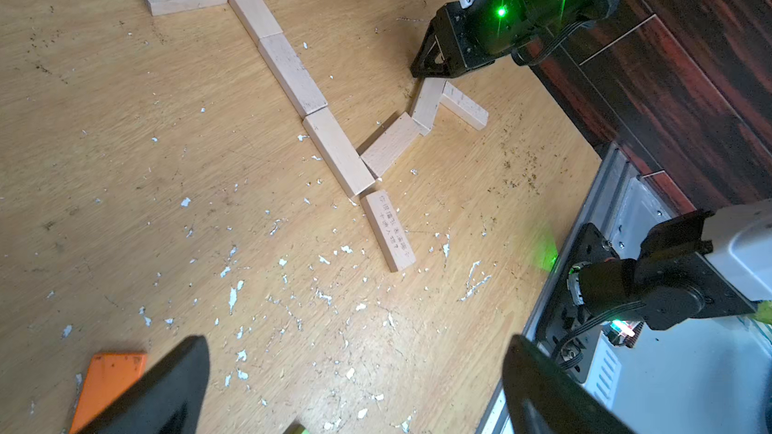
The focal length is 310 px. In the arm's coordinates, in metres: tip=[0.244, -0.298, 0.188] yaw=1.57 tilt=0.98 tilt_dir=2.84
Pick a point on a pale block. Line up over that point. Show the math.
Pale block: at (330, 140)
Where the gripper would land: (257, 340)
Gap right in the picture ≈ 0.050 m
Gap up in the picture ≈ 0.170 m
Picture right, in the arm's axes = (cos(yaw), sin(yaw)) = (cos(1.57), sin(1.57)) = (0.001, 1.000)
Picture up, in the arm's axes = (-sin(yaw), cos(yaw)) = (-1.000, 0.001)
Move = gap right · picture right + gap up · picture up = 0.050 · (0.001, 1.000) + 0.170 · (-1.000, 0.001) = (-0.170, 0.050) m
Goal = tip + move = (0.244, -0.298) + (-0.170, 0.050) = (0.074, -0.248) m
Length of the move = √((-0.170)² + 0.050²) = 0.177 m
Already lined up (within 0.02 m)? 0.177 ≥ 0.02, so no
